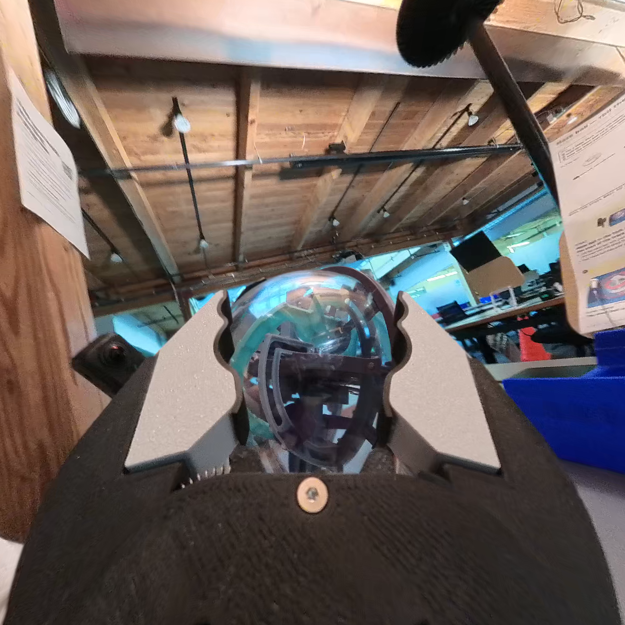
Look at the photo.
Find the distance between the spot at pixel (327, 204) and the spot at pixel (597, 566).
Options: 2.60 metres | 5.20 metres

5.20 metres

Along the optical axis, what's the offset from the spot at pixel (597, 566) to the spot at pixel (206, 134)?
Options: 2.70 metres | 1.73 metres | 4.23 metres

2.70 metres

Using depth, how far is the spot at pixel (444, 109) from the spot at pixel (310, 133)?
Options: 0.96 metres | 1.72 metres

1.72 metres

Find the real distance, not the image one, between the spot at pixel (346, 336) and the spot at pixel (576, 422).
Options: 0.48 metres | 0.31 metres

0.31 metres

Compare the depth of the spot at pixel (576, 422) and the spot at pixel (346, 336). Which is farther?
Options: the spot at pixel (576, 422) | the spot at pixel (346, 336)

the spot at pixel (576, 422)

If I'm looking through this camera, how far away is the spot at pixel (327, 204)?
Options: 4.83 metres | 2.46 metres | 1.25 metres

4.83 metres

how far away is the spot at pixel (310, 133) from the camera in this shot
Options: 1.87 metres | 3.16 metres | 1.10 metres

3.16 metres

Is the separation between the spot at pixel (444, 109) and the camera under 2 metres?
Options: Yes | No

No

